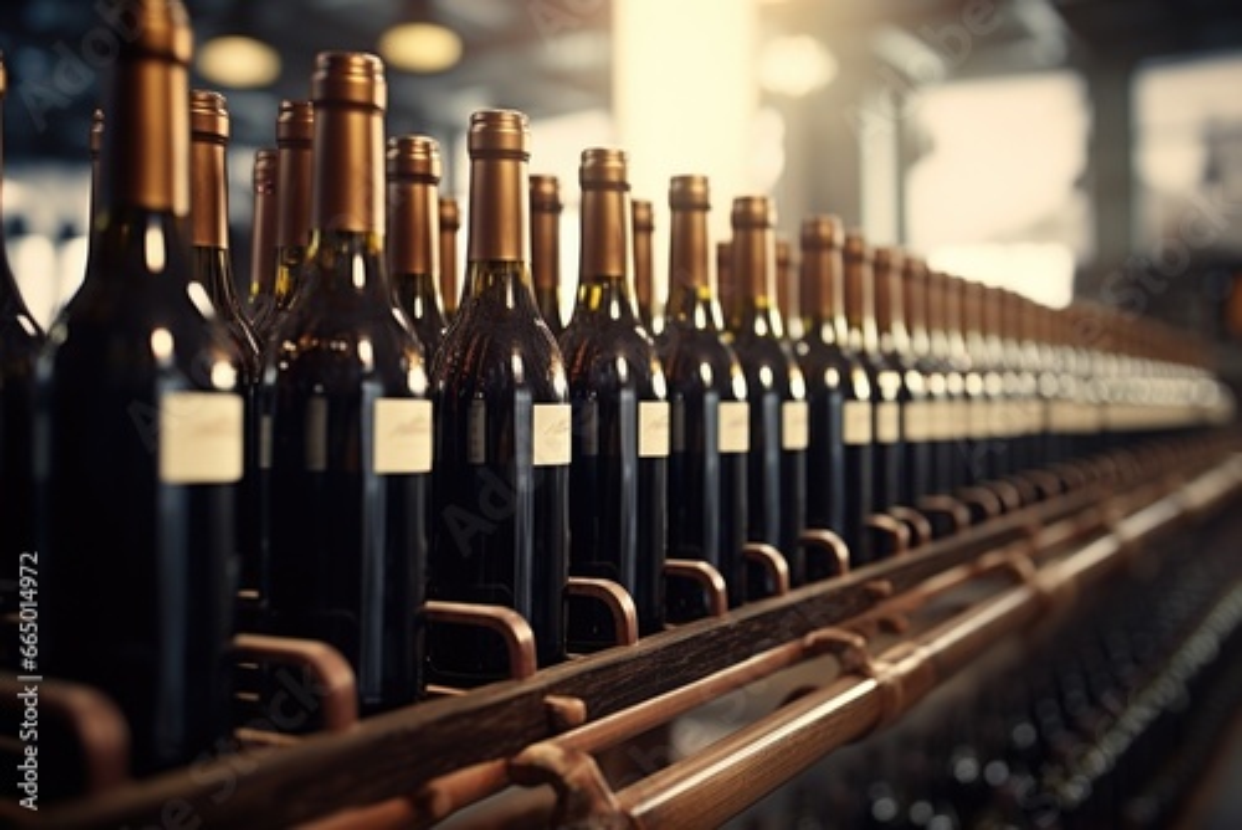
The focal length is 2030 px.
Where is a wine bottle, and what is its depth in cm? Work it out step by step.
Position in the image: (349, 416)
Opposite edges: (339, 53), (363, 709)
Apparent span = √((363 − 339)² + (709 − 53)²) = 656 px
Actual span ≈ 29.7 cm
Depth = focal length × actual span / apparent span = 2030 × 29.7 / 656 = 91.9 cm
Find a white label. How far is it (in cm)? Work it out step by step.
Position in the image: (199, 438)
Opposite edges: (197, 483), (204, 393)
Apparent span = √((204 − 197)² + (483 − 393)²) = 90 px
Actual span ≈ 3.6 cm
Depth = focal length × actual span / apparent span = 2030 × 3.6 / 90 = 81.2 cm
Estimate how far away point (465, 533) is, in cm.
102.7
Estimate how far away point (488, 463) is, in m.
1.03
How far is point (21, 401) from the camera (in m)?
0.93
